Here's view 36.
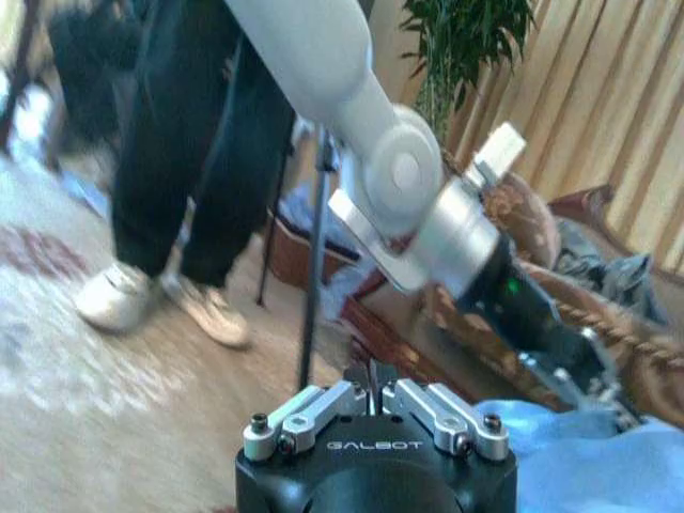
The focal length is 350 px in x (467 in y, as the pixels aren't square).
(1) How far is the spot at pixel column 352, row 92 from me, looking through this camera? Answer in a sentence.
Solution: It's about 310 mm away.
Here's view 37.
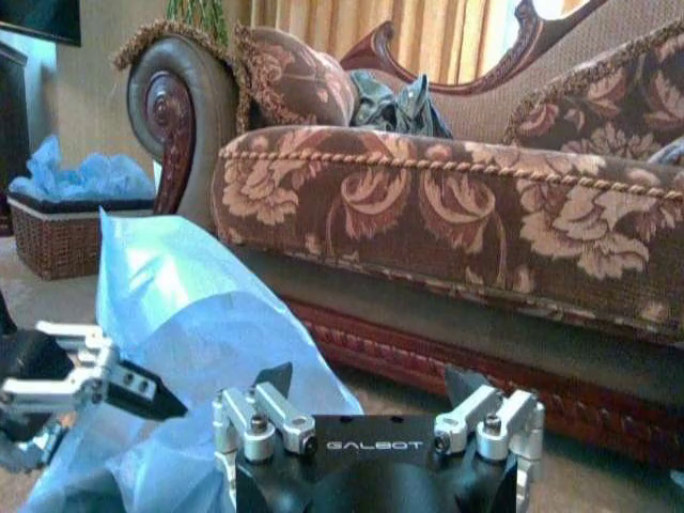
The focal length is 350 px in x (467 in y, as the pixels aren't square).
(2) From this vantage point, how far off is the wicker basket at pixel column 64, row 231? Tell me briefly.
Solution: 1197 mm.
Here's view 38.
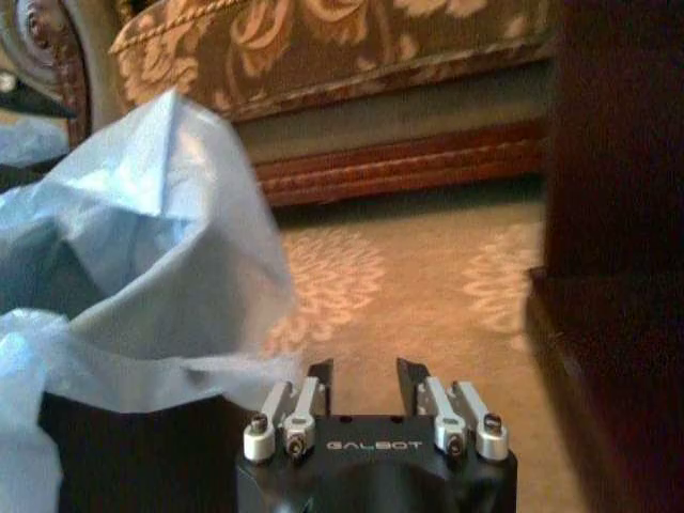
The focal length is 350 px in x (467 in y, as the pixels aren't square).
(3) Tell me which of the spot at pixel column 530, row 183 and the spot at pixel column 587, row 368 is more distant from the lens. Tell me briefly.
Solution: The spot at pixel column 530, row 183.
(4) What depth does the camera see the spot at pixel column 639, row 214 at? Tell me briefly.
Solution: Around 413 mm.
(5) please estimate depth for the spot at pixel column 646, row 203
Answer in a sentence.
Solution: Its depth is about 408 mm.
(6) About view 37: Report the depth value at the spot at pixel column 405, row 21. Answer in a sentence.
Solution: It's about 2165 mm away.
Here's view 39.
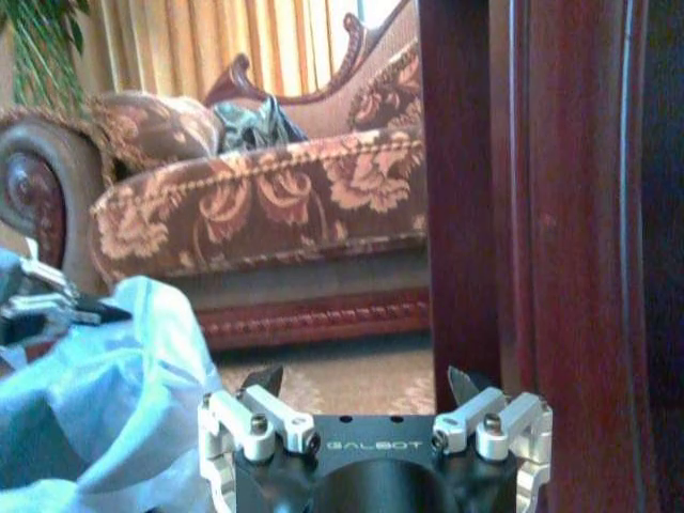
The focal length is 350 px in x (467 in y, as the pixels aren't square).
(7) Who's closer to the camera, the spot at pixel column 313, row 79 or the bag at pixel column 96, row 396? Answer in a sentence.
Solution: I'd say the bag at pixel column 96, row 396.
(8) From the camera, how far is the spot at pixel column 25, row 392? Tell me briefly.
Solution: Estimated at 375 mm.
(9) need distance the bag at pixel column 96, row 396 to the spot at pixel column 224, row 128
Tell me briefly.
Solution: About 1302 mm.
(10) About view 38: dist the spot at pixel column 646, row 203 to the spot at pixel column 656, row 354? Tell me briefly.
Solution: Close to 147 mm.
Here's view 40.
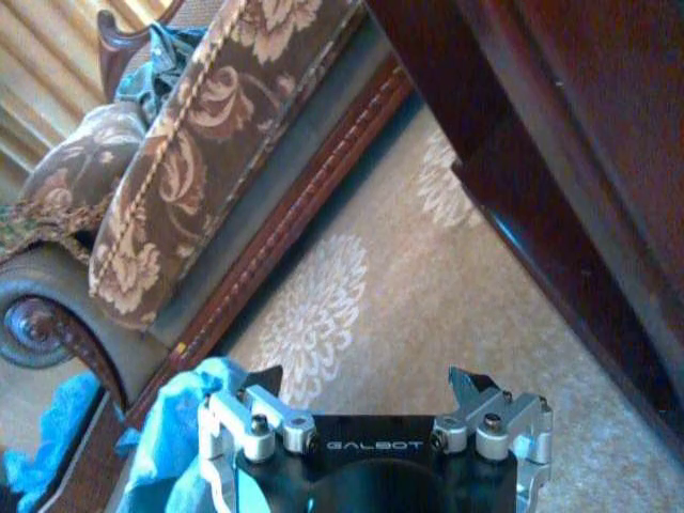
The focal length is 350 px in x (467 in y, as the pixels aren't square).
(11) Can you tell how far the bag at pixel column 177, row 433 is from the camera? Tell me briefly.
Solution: 432 mm from the camera.
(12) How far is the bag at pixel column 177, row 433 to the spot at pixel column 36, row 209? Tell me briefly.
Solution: 816 mm
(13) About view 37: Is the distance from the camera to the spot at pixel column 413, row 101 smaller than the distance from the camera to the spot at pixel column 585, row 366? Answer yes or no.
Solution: no
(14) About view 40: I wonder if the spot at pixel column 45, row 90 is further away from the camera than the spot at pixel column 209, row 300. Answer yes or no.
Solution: yes
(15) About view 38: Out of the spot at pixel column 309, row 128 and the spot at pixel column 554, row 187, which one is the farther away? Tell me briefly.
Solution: The spot at pixel column 309, row 128, I'd say.
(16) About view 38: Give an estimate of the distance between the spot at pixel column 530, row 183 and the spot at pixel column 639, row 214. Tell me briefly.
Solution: Roughly 507 mm in a straight line.
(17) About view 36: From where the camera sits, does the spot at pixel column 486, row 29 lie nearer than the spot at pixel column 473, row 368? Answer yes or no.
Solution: no
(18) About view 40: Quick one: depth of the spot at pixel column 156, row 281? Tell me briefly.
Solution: 866 mm, roughly.
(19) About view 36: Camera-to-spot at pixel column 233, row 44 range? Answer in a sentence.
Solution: It's roughly 753 mm from the lens.
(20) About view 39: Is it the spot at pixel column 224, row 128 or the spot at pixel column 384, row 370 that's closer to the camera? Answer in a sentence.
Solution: The closer one is the spot at pixel column 384, row 370.
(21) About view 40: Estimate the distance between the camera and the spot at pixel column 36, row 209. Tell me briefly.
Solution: Estimated at 913 mm.
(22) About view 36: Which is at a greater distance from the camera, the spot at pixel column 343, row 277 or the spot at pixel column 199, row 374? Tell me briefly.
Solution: Looks like the spot at pixel column 343, row 277.
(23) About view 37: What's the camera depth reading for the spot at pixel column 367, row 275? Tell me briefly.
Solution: 762 mm.
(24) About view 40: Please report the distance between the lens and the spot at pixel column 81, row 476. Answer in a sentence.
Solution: It's 1346 mm away.
